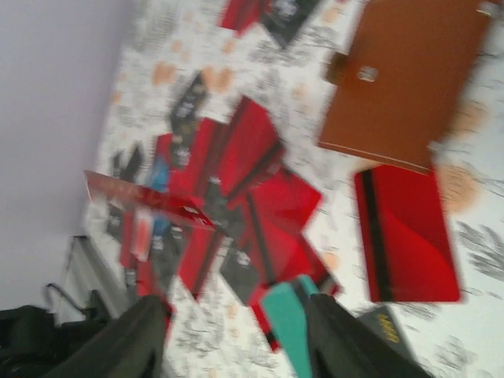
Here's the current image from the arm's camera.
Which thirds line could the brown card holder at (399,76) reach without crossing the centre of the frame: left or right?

right

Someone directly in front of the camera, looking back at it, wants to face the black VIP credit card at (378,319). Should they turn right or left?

left

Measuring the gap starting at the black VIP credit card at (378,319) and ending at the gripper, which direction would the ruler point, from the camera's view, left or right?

left

